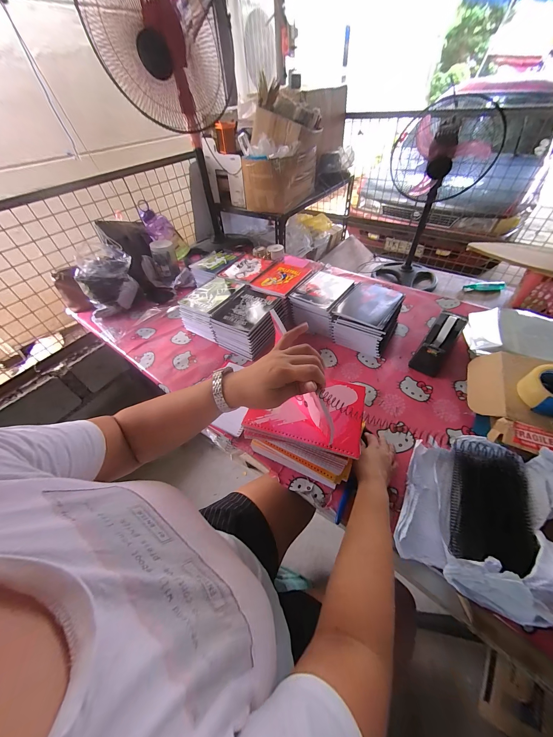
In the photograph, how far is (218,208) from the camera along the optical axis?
136.0 cm

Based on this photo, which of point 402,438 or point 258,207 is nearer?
point 402,438

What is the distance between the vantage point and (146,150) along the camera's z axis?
194.2 centimetres

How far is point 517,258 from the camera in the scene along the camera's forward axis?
4.442ft

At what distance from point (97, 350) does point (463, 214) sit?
2611mm

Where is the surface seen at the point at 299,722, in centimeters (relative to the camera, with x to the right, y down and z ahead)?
(1.6, 24.9, 17.5)

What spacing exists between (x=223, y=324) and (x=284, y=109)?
3.510 ft

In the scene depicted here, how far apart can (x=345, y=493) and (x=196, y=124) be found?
1219 millimetres

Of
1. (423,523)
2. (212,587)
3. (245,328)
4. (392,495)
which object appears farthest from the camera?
(245,328)

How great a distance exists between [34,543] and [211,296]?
2.525 ft

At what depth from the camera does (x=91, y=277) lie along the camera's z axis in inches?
34.24

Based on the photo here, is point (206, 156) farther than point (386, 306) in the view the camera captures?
Yes

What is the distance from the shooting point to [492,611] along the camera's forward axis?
1.313ft

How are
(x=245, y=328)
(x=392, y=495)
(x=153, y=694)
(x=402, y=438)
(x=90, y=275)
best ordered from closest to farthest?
(x=153, y=694) → (x=392, y=495) → (x=402, y=438) → (x=245, y=328) → (x=90, y=275)

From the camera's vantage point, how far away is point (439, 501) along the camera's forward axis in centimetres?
49.1

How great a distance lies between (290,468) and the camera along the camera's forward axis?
0.569 metres

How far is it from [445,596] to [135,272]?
4.436ft

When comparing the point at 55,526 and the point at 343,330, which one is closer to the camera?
the point at 55,526

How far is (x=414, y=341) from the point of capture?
32.08 inches

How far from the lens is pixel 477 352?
2.230ft

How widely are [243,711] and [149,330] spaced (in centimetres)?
95.0

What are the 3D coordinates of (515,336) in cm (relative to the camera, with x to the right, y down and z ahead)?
(73.1, -9.8, 76.2)

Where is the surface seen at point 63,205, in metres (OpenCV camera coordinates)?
(-0.785, -0.601, 0.918)
